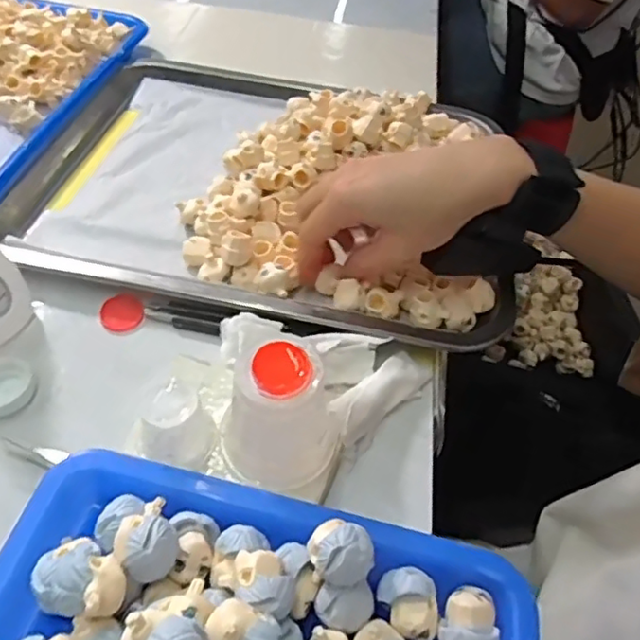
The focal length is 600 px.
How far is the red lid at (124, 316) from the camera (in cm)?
36.1
